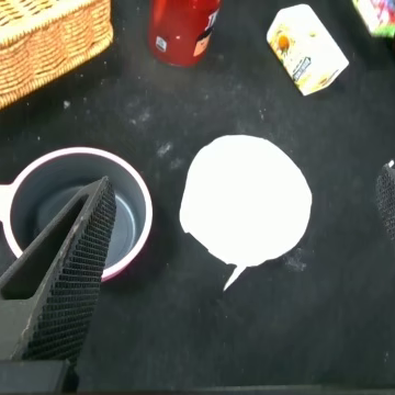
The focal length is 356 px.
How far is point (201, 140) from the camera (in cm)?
32.1
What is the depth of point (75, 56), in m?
0.300
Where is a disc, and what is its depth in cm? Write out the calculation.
Location: (246, 203)
Opposite edges: (204, 146), (280, 256)
Apparent size = sqrt((280 - 204)^2 + (256 - 146)^2) = 134 px
Real size ≈ 10.4 cm
Depth = focal length * real size / apparent size = 356 * 10.4 / 134 = 27.6 cm
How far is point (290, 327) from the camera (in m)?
0.282
